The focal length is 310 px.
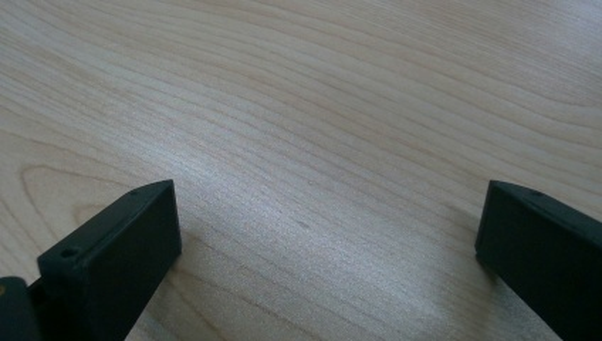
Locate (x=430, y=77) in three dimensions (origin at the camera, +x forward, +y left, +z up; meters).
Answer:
(0.127, -0.054, 0.038)

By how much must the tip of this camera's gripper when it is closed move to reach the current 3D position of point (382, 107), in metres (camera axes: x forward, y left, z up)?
(0.008, -0.023, 0.031)

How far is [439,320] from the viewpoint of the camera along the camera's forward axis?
0.087 meters

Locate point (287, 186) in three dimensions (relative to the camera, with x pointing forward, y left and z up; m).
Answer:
(0.105, 0.004, -0.006)

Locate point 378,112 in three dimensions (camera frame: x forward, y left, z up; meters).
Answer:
(0.119, -0.030, 0.022)

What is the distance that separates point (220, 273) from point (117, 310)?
0.114ft

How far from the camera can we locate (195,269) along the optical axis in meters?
0.093

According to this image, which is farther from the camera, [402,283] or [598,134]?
[598,134]

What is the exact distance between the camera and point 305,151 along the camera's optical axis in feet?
0.367

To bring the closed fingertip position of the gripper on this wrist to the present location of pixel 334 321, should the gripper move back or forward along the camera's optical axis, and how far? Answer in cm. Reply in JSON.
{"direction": "back", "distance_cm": 2.5}

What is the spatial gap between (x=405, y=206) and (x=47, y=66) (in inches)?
6.16

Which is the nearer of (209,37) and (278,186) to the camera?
(278,186)

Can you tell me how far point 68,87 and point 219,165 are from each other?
7.6 centimetres

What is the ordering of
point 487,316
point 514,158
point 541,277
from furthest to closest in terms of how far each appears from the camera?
1. point 514,158
2. point 487,316
3. point 541,277

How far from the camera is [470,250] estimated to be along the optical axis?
9.6 cm

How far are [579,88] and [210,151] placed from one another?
0.149 m

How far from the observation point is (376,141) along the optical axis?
0.372 ft

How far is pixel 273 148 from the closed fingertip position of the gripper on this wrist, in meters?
0.024

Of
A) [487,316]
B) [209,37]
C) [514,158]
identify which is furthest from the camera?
[209,37]

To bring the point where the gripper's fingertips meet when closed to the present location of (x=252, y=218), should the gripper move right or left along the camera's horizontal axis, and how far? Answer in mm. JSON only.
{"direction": "left", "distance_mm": 25}

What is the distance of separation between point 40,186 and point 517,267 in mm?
146

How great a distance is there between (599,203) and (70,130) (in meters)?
0.189

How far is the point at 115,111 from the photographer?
12.0 cm

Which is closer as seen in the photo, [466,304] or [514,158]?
[466,304]

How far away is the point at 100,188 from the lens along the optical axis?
0.105 metres

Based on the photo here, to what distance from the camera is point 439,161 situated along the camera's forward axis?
110 mm

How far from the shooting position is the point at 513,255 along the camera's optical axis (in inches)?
2.85
